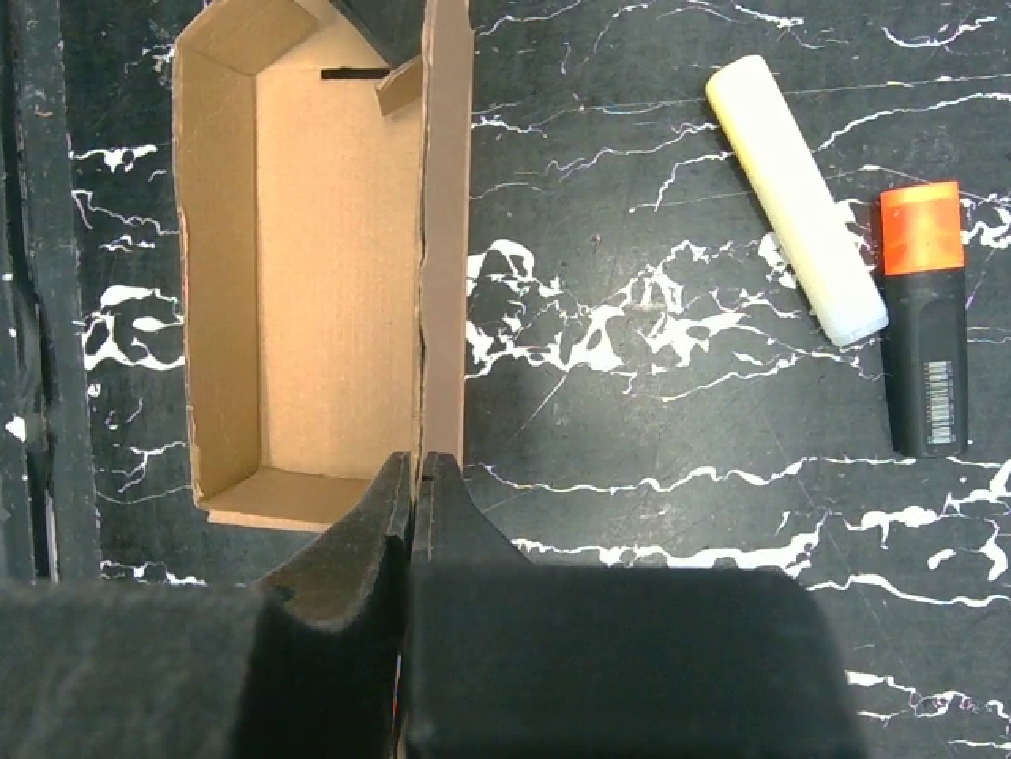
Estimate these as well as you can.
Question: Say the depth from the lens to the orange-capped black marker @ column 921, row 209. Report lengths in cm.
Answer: 26cm

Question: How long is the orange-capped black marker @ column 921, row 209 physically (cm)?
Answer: 10cm

